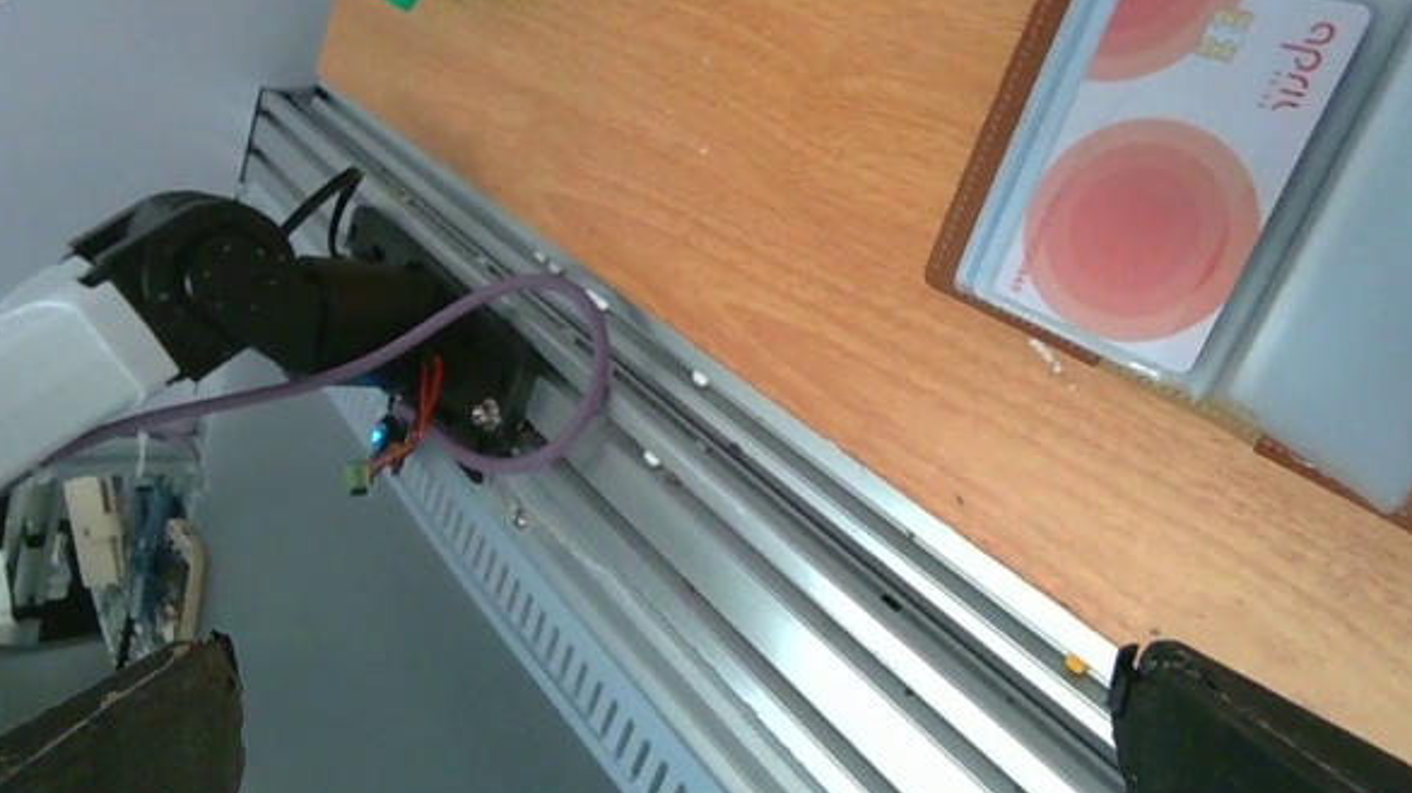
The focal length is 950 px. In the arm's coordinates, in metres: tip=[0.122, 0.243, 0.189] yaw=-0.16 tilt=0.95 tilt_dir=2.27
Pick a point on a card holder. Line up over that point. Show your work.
Card holder: at (1201, 194)
Spot straight below the gripper: (1244, 562)
Offset right in the picture ≈ 0.000 m
Offset up in the picture ≈ 0.084 m
Picture right, in the arm's axes = (cos(yaw), sin(yaw)) = (cos(-0.16), sin(-0.16)) = (0.987, -0.159)
Picture up, in the arm's axes = (-sin(yaw), cos(yaw)) = (0.159, 0.987)
Move = offset right × picture right + offset up × picture up = 0.000 × (0.987, -0.159) + 0.084 × (0.159, 0.987) = (0.013, 0.083) m
Goal = tip + move = (0.122, 0.243) + (0.013, 0.083) = (0.135, 0.326) m
Distance to move = √(0.013² + 0.083²) = 0.084 m
Lined up before moving (within 0.02 m)? 0.084 ≥ 0.02, so no
